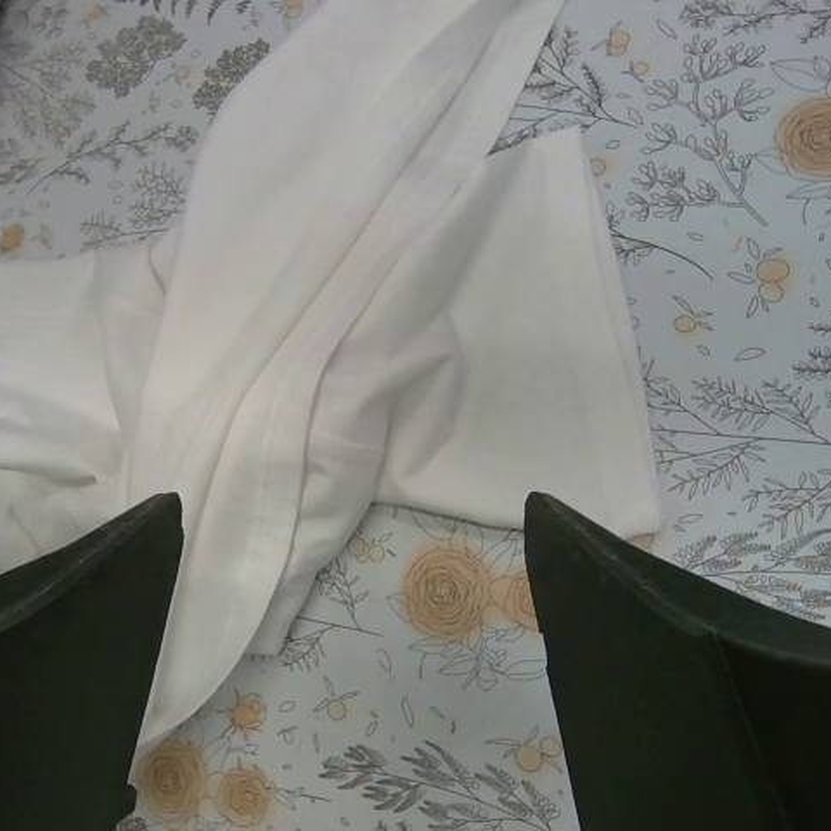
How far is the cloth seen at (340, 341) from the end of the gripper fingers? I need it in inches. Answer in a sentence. The separation between the fingertips and the cloth seen at (340, 341) measures 5.9 in.
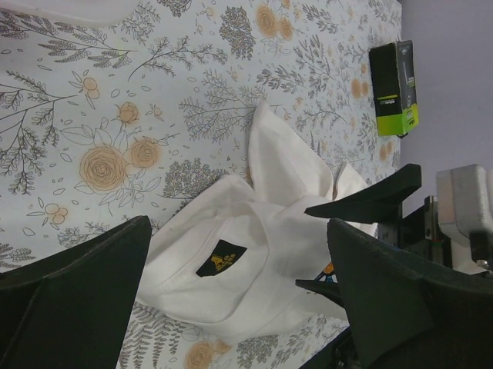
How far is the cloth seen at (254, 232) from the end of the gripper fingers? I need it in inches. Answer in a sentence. The separation between the fingertips and the cloth seen at (254, 232) measures 6.3 in.
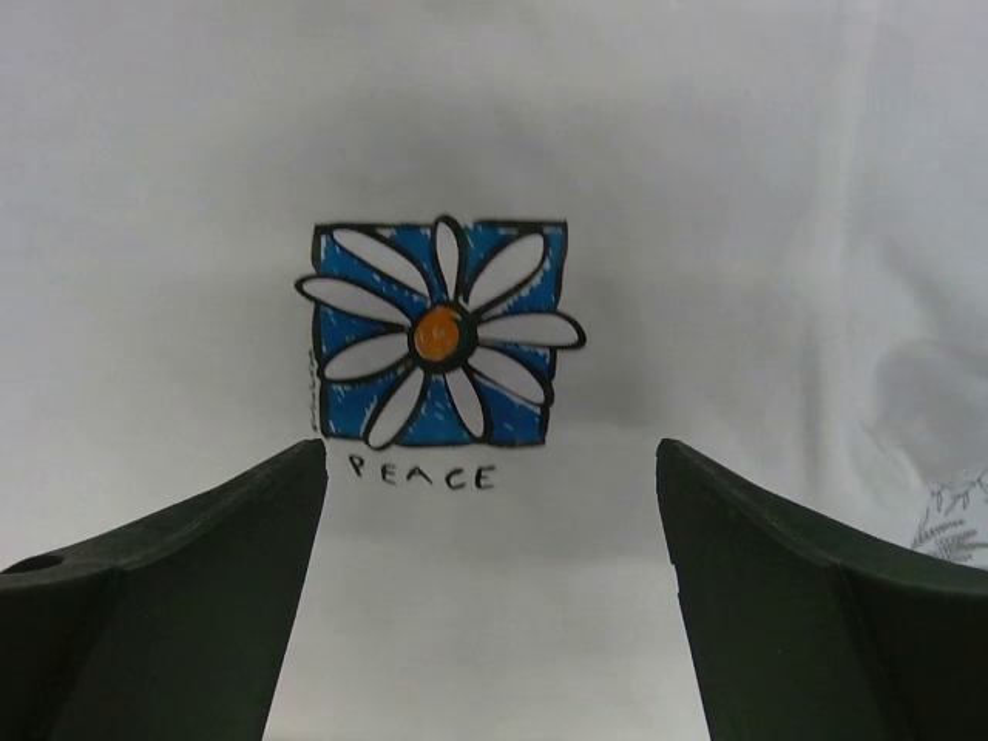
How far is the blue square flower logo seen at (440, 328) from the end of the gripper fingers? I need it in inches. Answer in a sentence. The separation between the fingertips and the blue square flower logo seen at (440, 328) measures 2.0 in.
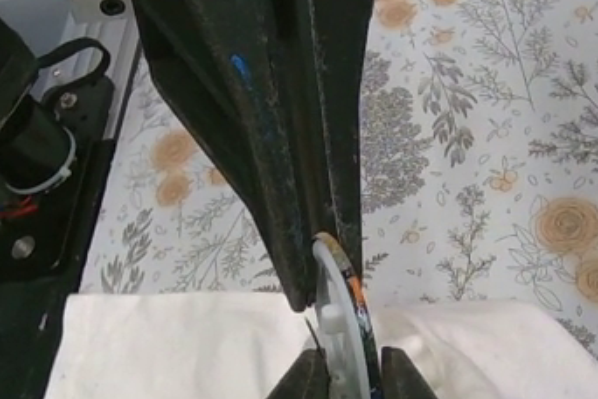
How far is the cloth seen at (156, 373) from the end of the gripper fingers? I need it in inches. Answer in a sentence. The separation between the fingertips and the cloth seen at (156, 373) measures 12.1 in.
